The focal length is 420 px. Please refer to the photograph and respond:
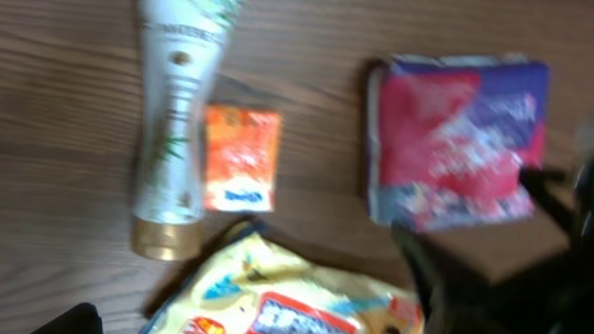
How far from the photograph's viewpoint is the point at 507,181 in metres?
0.326

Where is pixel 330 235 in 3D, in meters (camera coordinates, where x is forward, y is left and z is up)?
(0.360, -0.029, -0.059)

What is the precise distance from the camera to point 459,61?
0.311 metres

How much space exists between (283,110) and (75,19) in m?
0.153

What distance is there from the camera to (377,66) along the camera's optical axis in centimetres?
33.0

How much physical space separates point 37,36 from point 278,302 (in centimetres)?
25.2

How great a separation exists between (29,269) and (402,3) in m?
0.343

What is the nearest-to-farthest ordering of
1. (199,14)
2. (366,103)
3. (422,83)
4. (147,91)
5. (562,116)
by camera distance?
(199,14)
(147,91)
(422,83)
(366,103)
(562,116)

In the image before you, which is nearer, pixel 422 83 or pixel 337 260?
pixel 422 83

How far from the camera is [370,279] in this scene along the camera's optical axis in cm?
36.5

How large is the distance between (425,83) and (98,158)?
0.231 metres

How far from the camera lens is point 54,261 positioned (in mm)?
293

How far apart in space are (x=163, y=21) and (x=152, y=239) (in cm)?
13.4

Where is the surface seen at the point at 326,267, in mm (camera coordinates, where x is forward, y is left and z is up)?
(368, -26, -89)

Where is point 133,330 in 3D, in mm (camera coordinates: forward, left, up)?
(328, 136, -136)

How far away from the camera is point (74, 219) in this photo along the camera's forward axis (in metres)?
0.290

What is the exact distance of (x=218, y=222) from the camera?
1.066 feet

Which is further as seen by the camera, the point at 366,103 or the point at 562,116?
the point at 562,116

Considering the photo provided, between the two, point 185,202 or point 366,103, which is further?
point 366,103

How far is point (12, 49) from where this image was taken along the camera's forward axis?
0.250 m

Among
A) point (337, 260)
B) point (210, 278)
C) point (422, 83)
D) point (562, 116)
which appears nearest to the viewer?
point (422, 83)

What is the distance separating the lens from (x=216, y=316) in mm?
302

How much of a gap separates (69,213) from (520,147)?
0.337 metres
